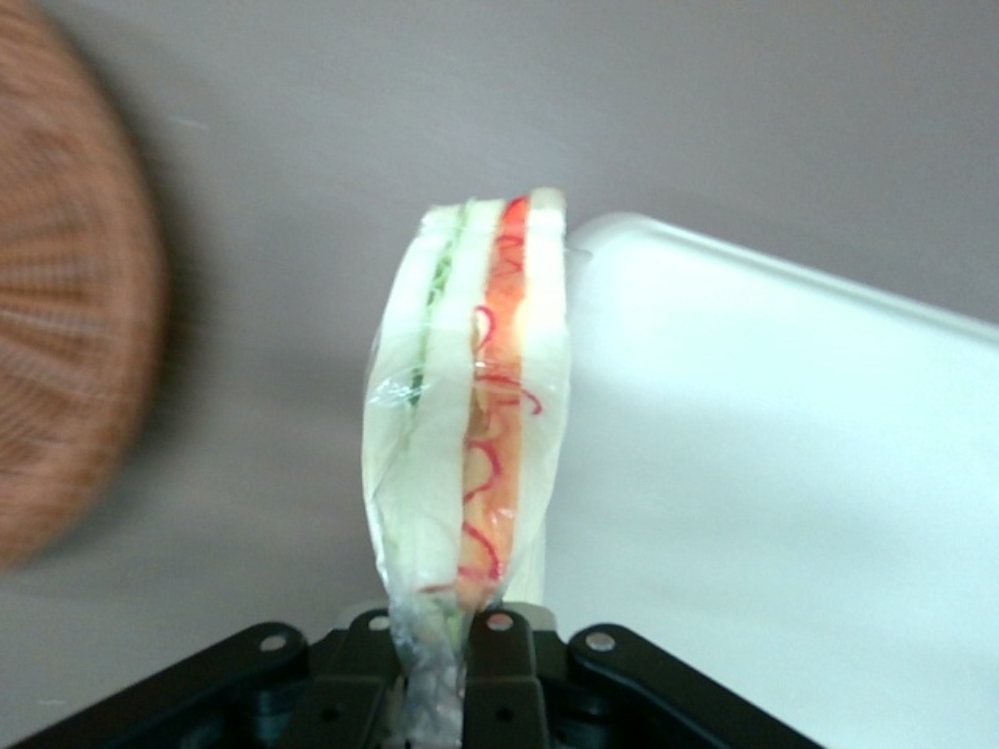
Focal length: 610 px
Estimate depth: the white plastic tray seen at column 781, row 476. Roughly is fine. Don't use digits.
Twelve inches.
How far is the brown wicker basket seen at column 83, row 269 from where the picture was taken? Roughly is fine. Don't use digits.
Eleven inches.
